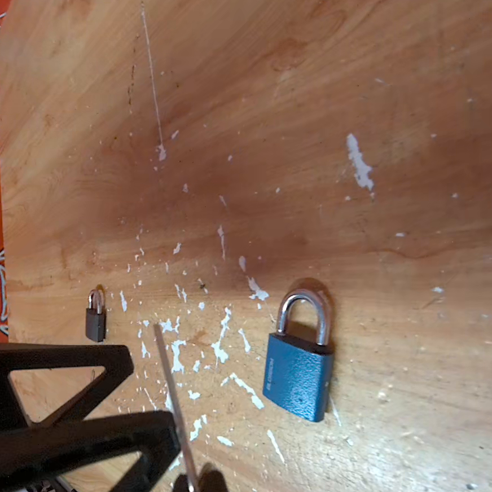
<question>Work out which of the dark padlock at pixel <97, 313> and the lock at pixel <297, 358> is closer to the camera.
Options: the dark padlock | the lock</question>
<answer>the lock</answer>
